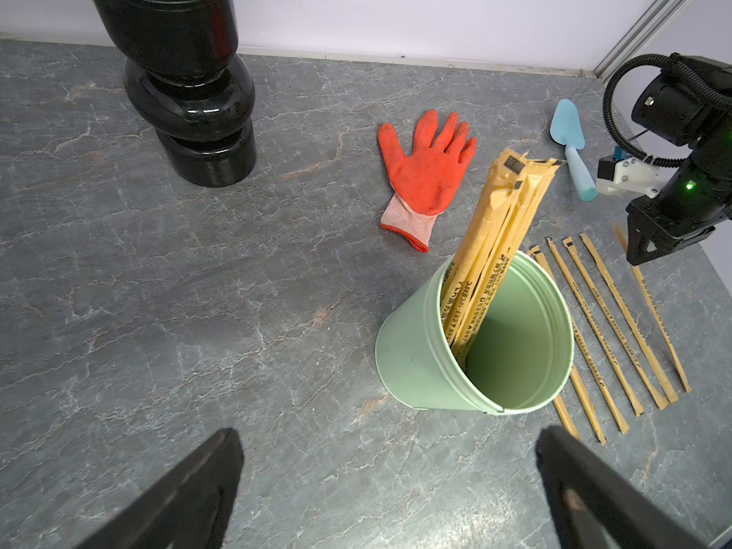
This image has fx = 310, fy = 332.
Question: How long is a straight line from the fingertips to the red glove at (427, 174) in centimetres? Return JSON.
Answer: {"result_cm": 37.4}

Question: gripper has to go left to reach the mint-green cup at (524, 344)? Return JSON.
Answer: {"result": false}

Question: how far do I still have to push forward to be even with the mint-green cup at (524, 344)
(Unit: centimetres) Return JSON.
Answer: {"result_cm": 13.6}

